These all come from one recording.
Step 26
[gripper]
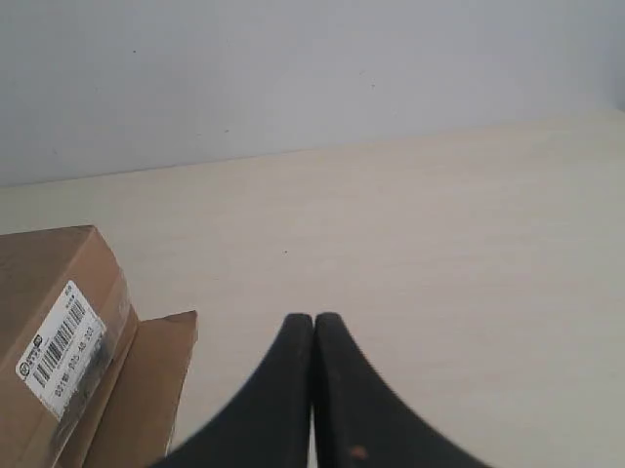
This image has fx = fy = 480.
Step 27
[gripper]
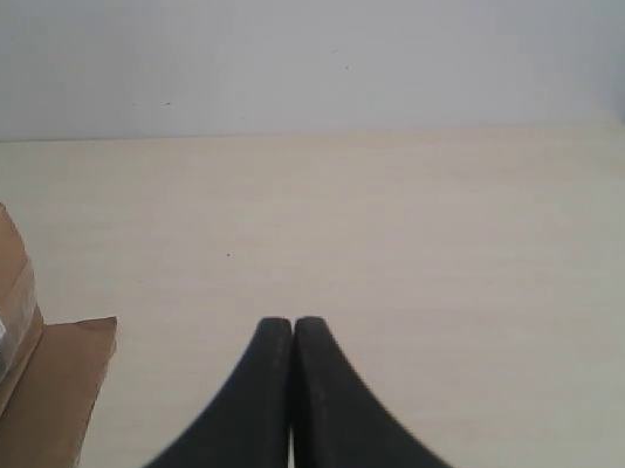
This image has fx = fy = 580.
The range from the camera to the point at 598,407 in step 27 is 36.0 cm.
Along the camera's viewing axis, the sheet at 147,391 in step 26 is 34.7 cm out.
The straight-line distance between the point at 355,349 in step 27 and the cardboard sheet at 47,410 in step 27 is 19.2 cm.
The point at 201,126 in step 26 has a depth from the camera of 65.1 cm.
